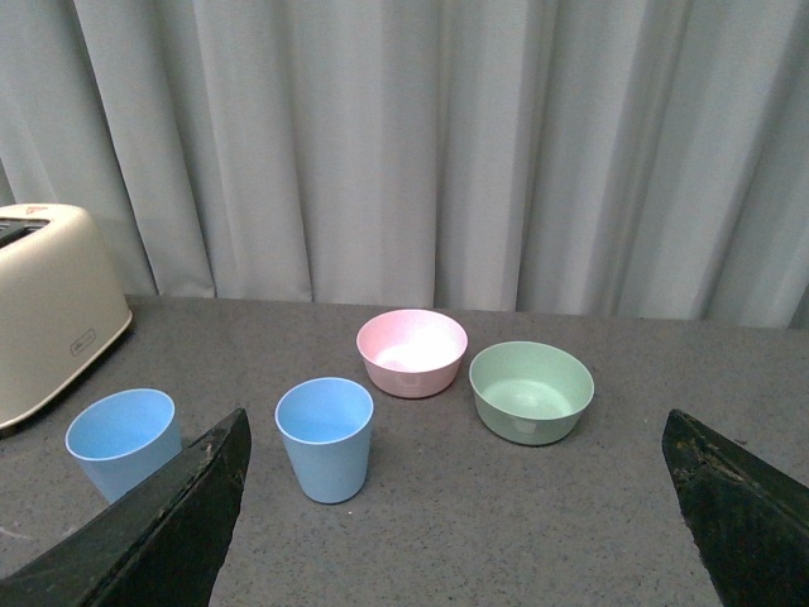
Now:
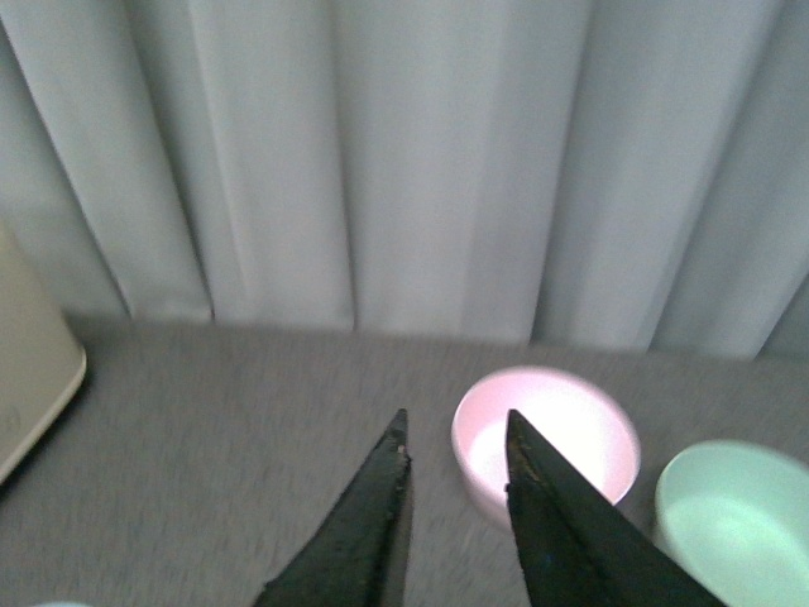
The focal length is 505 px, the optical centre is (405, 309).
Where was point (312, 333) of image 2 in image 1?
[283, 303]
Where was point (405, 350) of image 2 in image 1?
[344, 311]
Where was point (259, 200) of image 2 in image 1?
[246, 209]
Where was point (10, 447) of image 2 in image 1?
[88, 354]
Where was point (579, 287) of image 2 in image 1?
[462, 268]
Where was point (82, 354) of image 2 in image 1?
[130, 311]
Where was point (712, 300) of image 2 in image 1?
[555, 276]
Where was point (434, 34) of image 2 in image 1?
[345, 109]
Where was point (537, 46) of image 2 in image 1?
[403, 114]
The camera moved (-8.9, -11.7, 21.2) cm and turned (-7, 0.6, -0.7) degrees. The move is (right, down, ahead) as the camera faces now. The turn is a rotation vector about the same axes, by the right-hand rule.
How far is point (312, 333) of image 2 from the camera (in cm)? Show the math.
Match in image 1: (283, 303)
Lens distortion: small
Corrected for the turn = (283, 303) rotated by (7, -0.6, 0.7) degrees = (277, 239)
Disparity in y = 239 - 333 = -94 px
Pixels from centre = 239 - 309 = -70 px
Depth = (focal length * move down - pixels from centre * move ahead) / disparity = (505 * (-11.7) - (-70) * 21.2) / (-94) = (-5908.5 - (-1484)) / (-94) = -4424.5 / (-94) = 47.1 cm
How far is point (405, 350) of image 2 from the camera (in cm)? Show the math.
Match in image 1: (344, 311)
Lens distortion: small
Corrected for the turn = (344, 311) rotated by (7, -0.6, 0.7) degrees = (339, 248)
Disparity in y = 248 - 350 = -102 px
Pixels from centre = 248 - 309 = -61 px
Depth = (focal length * move down - pixels from centre * move ahead) / disparity = (505 * (-11.7) - (-61) * 21.2) / (-102) = (-5908.5 - (-1293.2)) / (-102) = -4615.3 / (-102) = 45.2 cm
